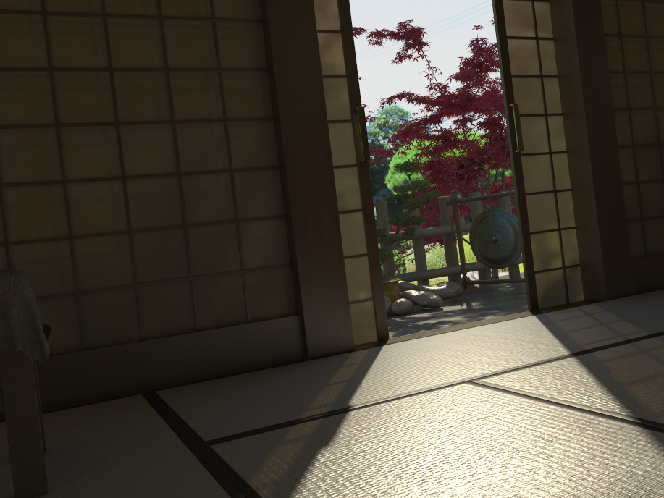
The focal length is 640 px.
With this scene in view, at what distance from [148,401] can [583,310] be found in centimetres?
245

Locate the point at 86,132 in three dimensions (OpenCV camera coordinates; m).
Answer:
(-1.11, -0.52, 2.89)

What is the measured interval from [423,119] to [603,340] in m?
6.39

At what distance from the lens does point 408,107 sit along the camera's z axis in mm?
10578

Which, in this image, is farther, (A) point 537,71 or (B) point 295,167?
(A) point 537,71

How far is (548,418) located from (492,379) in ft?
1.70

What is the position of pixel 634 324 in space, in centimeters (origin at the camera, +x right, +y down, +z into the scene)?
(145, 36, 308)

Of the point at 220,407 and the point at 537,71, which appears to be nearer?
the point at 220,407

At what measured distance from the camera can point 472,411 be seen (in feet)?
6.44

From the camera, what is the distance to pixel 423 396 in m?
2.21

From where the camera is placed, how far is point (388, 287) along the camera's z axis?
18.7 ft

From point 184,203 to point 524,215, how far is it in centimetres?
215

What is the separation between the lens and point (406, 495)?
140 cm

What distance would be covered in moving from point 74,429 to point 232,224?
1.21 meters

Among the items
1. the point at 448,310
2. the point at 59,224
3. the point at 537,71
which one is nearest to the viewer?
the point at 59,224

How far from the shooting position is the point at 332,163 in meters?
3.29

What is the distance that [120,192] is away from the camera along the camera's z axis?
294 cm

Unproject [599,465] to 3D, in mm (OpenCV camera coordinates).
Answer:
(596, 482, 1432)

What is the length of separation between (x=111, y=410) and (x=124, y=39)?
1.67 metres

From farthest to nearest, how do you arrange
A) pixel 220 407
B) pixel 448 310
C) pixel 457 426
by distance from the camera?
pixel 448 310
pixel 220 407
pixel 457 426

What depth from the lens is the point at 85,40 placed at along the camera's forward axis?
9.52 ft

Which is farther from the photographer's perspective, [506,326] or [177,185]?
[506,326]

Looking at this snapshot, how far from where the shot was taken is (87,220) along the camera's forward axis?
288cm
